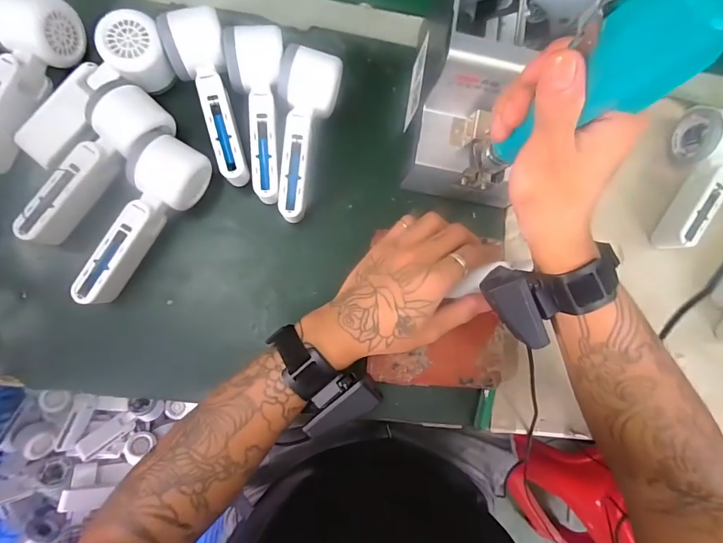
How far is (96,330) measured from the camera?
0.36 metres

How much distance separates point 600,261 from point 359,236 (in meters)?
0.23

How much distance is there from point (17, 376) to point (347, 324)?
31.0 centimetres

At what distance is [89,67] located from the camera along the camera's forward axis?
1.208ft

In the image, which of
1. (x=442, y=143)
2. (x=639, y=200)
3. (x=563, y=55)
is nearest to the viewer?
(x=563, y=55)

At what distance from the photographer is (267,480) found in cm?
50.3

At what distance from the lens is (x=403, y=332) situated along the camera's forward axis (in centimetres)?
32.7

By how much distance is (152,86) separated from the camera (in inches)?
14.90

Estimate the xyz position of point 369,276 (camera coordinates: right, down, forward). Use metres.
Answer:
(0.007, 0.004, 0.342)

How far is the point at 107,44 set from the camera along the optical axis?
35.6 cm

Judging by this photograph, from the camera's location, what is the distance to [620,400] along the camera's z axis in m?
0.30

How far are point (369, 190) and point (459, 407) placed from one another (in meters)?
0.24

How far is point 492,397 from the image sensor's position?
404mm

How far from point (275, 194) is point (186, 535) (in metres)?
0.29

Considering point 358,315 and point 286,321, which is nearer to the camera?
point 358,315

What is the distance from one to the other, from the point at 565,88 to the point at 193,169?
29.7 centimetres

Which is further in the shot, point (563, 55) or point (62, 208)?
point (62, 208)

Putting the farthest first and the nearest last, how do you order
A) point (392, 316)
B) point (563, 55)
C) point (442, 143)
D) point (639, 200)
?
1. point (639, 200)
2. point (442, 143)
3. point (392, 316)
4. point (563, 55)

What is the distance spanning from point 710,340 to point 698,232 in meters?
0.13

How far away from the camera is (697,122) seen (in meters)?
0.44

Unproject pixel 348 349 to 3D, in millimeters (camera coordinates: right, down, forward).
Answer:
(-11, 64, 327)

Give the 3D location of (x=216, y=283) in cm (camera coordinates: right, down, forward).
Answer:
(-14.5, 1.2, 39.8)

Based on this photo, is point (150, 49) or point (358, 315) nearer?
point (358, 315)
